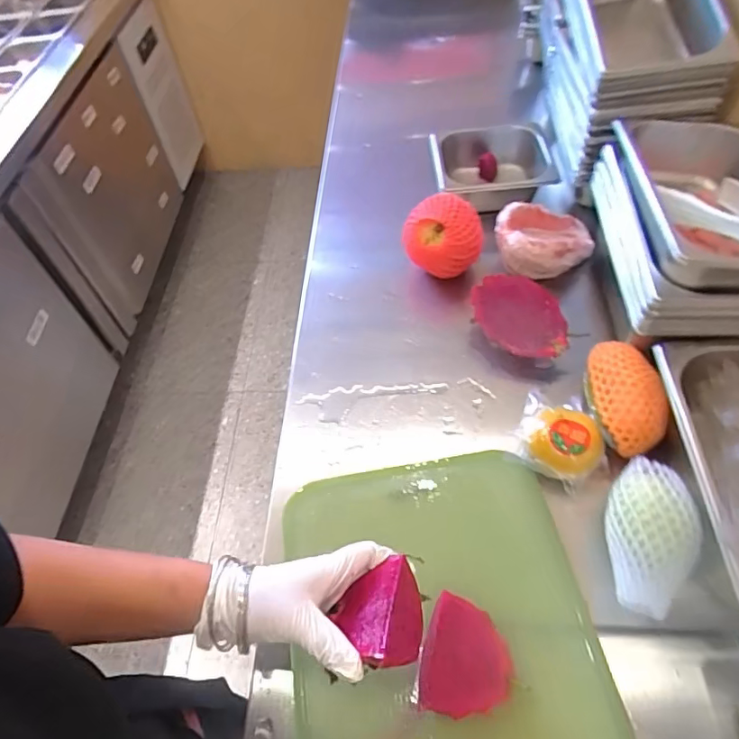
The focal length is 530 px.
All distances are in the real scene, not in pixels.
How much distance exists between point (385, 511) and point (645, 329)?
322mm

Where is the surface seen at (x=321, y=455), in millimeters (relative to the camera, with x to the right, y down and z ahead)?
(-55, 98, 599)

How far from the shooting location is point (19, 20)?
126.5 centimetres

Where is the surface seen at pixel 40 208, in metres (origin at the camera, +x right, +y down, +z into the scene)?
(-0.727, -0.355, 1.166)

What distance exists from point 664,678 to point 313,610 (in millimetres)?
301

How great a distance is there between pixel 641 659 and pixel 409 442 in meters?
0.29

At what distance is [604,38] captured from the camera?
64.6cm

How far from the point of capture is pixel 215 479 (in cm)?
144.1

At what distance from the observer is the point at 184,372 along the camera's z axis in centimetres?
160.0

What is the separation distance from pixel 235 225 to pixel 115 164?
0.51 m

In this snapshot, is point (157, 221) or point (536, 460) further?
point (157, 221)

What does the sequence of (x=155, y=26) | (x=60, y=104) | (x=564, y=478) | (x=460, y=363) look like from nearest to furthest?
(x=564, y=478) → (x=460, y=363) → (x=60, y=104) → (x=155, y=26)

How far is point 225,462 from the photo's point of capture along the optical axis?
1.47 metres

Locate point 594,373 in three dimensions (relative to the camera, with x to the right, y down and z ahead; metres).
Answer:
(0.233, 0.004, 0.548)

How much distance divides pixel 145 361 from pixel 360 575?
145.1 cm

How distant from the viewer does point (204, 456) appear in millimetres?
1485

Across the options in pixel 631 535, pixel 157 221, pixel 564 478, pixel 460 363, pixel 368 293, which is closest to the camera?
pixel 631 535

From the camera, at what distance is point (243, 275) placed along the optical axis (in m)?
1.81

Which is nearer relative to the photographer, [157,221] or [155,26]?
[155,26]

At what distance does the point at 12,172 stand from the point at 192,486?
2.775 ft

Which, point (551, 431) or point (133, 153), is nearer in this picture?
point (551, 431)

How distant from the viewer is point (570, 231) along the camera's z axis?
0.67 m

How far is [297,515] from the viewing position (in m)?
0.57
